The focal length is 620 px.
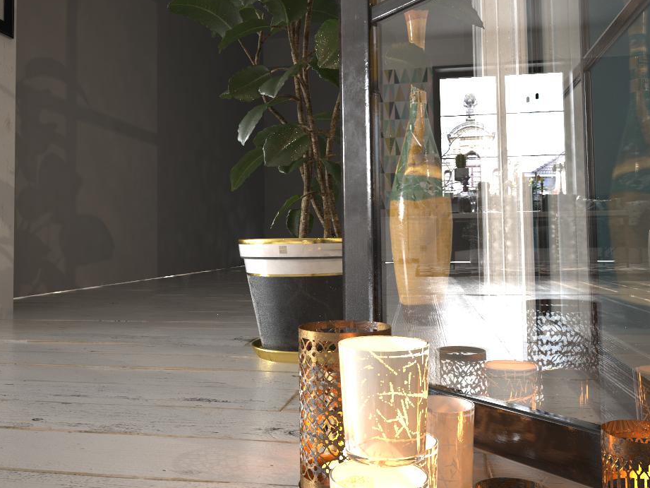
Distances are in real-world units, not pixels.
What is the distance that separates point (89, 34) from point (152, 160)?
3.90ft

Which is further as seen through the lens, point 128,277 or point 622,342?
point 128,277

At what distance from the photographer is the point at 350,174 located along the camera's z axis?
1054mm

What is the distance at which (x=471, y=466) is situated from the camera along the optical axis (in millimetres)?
721

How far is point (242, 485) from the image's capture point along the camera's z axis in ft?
2.47

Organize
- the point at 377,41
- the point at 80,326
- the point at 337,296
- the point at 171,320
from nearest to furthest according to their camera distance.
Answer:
the point at 377,41 → the point at 337,296 → the point at 80,326 → the point at 171,320

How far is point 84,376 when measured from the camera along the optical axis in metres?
1.39

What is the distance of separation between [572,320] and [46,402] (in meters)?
0.92

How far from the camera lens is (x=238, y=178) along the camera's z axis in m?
1.73

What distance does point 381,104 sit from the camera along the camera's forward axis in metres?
1.00

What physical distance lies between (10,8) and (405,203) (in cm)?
242

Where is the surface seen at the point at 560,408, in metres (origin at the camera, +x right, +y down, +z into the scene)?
(0.28, 0.19, 0.75)

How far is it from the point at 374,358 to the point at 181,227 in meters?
5.20

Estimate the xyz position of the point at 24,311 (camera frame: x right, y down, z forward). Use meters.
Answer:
(-1.30, 0.29, 2.69)

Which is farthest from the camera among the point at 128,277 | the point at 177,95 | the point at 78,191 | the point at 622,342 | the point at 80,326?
the point at 177,95

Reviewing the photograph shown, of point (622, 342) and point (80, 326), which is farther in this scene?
point (80, 326)

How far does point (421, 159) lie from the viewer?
0.93 m

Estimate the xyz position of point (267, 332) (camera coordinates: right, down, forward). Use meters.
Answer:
(-0.14, 0.22, 1.54)

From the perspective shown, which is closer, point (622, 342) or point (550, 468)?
point (622, 342)

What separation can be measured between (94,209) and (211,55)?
110 inches

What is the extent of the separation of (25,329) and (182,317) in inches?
21.6

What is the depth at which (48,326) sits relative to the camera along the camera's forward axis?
7.17ft

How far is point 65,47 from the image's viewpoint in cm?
379
